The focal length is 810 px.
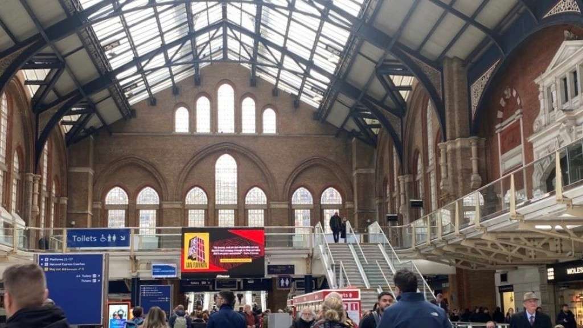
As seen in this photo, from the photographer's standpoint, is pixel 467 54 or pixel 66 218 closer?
pixel 467 54

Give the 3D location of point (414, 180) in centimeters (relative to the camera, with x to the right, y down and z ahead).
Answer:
(648, 85, 4275)

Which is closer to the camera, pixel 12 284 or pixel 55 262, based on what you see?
pixel 12 284

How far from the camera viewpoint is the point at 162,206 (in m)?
50.0

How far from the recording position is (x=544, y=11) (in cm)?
2567

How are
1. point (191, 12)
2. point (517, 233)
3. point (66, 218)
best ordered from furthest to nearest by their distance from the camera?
1. point (66, 218)
2. point (191, 12)
3. point (517, 233)

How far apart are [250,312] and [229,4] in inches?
905

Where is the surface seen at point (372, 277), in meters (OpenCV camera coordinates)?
(2.83, 3.96, 28.50)

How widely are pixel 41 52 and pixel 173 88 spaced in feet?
50.7

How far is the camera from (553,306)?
27.3 m

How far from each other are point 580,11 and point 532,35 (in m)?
4.41

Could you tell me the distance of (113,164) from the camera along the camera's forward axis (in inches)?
1973

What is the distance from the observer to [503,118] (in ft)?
102

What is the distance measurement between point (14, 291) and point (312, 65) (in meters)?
39.2

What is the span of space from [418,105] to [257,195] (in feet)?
48.2

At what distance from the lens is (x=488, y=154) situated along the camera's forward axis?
32188mm

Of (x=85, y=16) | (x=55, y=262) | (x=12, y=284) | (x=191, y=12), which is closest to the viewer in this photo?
(x=12, y=284)

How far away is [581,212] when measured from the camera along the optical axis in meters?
17.3

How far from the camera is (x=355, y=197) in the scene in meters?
50.6

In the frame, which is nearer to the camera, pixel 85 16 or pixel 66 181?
pixel 85 16

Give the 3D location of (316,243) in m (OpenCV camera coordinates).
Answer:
(1.01, 3.24, 33.19)

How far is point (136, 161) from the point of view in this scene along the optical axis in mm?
50406

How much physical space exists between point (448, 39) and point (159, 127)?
23777 mm
